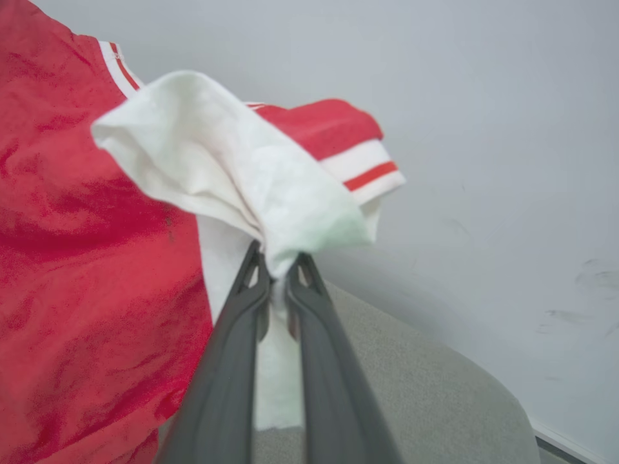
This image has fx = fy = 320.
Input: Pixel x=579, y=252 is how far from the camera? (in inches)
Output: 16.7 in.
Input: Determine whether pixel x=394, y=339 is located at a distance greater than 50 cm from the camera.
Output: No.
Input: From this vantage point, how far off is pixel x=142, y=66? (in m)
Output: 0.427 m.
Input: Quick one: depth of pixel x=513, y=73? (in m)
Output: 0.313 m.
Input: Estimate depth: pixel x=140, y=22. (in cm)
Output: 38.1 cm.
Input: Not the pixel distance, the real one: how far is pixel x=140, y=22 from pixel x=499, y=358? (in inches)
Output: 32.1 in.
